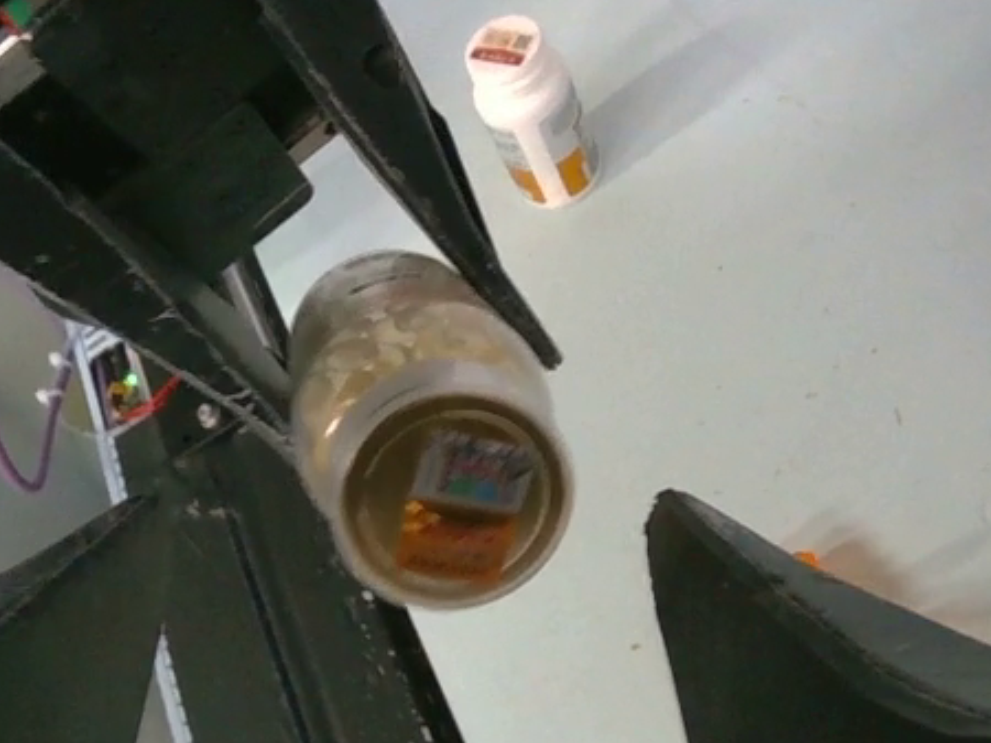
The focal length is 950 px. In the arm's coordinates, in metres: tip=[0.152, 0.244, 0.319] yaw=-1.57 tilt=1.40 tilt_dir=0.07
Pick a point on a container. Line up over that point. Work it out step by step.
Container: at (428, 439)
Spot straight below the gripper: (409, 507)
Gap right in the picture ≈ 0.006 m
Gap up in the picture ≈ 0.008 m
Picture right, in the arm's axes = (cos(yaw), sin(yaw)) = (cos(-1.57), sin(-1.57)) = (0.001, -1.000)
Picture up, in the arm's axes = (-sin(yaw), cos(yaw)) = (1.000, 0.001)
Move = gap right × picture right + gap up × picture up = 0.006 × (0.001, -1.000) + 0.008 × (1.000, 0.001) = (0.008, -0.006) m
Goal = tip + move = (0.152, 0.244) + (0.008, -0.006) = (0.160, 0.238) m
Length of the move = √(0.008² + (-0.006)²) = 0.010 m
Lined up before the move (within 0.02 m)? 0.010 < 0.02, so yes
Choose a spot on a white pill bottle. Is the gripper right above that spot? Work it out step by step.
White pill bottle: at (525, 95)
Spot straight below the gripper: (409, 507)
Gap right in the picture ≈ -0.024 m (measured in the arm's xy plane; from this camera angle, the point appears right of the landing spot)
Gap up in the picture ≈ 0.296 m
Picture right, in the arm's axes = (cos(yaw), sin(yaw)) = (cos(-1.57), sin(-1.57)) = (0.001, -1.000)
Picture up, in the arm's axes = (-sin(yaw), cos(yaw)) = (1.000, 0.001)
Move = gap right × picture right + gap up × picture up = -0.024 × (0.001, -1.000) + 0.296 × (1.000, 0.001) = (0.296, 0.024) m
Goal = tip + move = (0.152, 0.244) + (0.296, 0.024) = (0.448, 0.268) m
Length of the move = √(0.296² + 0.024²) = 0.297 m
Lined up (within 0.02 m)? 0.297 ≥ 0.02, so no
